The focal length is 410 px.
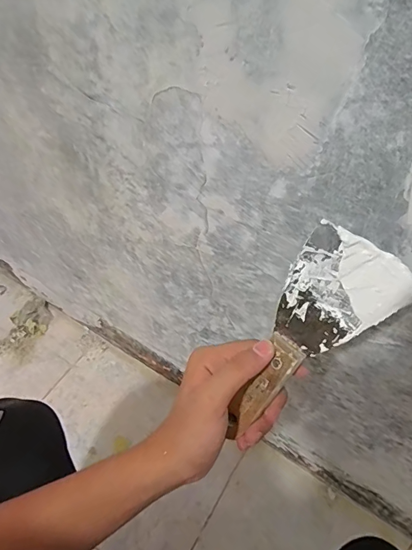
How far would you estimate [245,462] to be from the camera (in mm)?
775

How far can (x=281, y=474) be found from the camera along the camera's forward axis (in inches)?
30.13

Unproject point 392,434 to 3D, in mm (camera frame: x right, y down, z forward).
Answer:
(231, 196, 510)

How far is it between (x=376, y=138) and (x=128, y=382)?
73.8 cm

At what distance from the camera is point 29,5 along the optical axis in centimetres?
34.3

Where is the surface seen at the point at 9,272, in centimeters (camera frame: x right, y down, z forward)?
(-46.2, -0.8, 97.0)

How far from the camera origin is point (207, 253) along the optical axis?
1.506ft

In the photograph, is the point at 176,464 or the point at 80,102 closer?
the point at 176,464

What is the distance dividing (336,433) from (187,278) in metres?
0.320

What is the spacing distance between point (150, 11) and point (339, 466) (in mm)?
694

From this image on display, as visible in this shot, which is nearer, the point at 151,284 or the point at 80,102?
the point at 80,102

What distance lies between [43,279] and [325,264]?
28.34 inches

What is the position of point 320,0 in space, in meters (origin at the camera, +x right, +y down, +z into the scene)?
(0.065, -0.156, 0.223)

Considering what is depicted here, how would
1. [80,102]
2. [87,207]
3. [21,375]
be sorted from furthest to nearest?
[21,375], [87,207], [80,102]

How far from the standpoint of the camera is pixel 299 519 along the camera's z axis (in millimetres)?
737

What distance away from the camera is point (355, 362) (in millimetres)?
447

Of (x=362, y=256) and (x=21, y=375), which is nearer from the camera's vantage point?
(x=362, y=256)

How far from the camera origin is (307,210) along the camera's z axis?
1.097ft

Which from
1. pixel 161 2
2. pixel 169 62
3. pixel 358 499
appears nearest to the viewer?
pixel 161 2

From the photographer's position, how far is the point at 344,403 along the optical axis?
0.524 metres

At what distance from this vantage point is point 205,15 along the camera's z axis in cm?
26.9

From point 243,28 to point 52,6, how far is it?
0.588 ft

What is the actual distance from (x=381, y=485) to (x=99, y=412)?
52.9 cm
